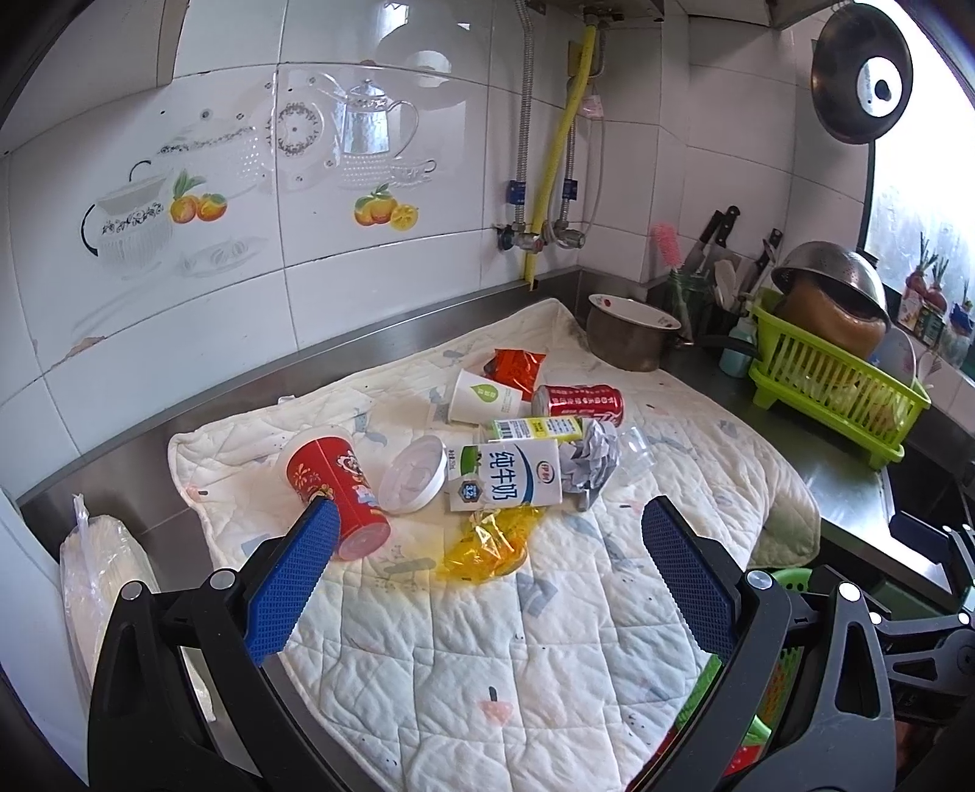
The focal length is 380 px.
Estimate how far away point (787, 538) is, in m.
0.405
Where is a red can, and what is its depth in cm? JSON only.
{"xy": [601, 403], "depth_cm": 45.9}
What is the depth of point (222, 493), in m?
0.338
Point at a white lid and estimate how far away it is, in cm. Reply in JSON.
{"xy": [414, 477], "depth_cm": 38.0}
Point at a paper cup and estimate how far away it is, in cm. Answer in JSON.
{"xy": [479, 399], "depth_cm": 45.8}
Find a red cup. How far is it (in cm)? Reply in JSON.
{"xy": [320, 466], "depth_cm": 31.9}
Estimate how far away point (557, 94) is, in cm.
53.3
